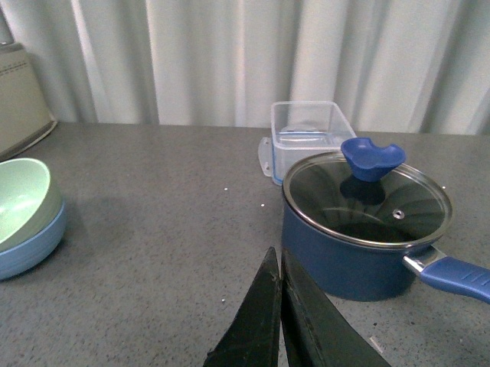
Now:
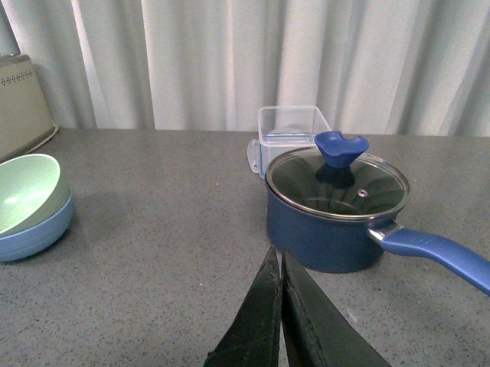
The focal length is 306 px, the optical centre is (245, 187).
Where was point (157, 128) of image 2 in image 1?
[161, 122]
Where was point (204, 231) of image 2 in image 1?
[212, 245]
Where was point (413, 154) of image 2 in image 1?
[439, 155]
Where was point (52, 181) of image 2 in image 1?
[41, 190]
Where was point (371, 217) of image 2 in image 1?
[408, 245]
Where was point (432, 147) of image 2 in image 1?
[459, 147]
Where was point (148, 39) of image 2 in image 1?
[151, 27]
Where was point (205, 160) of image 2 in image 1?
[213, 161]
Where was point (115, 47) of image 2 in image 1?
[116, 36]
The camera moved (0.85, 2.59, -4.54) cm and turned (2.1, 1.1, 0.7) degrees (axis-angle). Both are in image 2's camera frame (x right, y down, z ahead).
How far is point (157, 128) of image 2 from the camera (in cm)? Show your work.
In image 1: (161, 122)
Lens distortion: small
Corrected for the turn = (161, 122) rotated by (-2.1, -1.1, -0.7) degrees = (155, 134)
Shift in y = 134 - 128 = 6 px, too small to triangulate
Estimated depth ~ 75.1 cm
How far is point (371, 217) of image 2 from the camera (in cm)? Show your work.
In image 1: (408, 245)
Lens distortion: small
Corrected for the turn = (408, 245) rotated by (-2.1, -1.1, -0.7) degrees = (402, 254)
Shift in y = 254 - 217 = 37 px
Pixels from centre = 254 - 187 = 67 px
Depth = (focal length * move down - pixels from centre * move ahead) / shift = (306 * 2.59 - 67 * (-4.54)) / 37 = (792.54 - (-304.18)) / 37 = 1096.72 / 37 = 29.6 cm
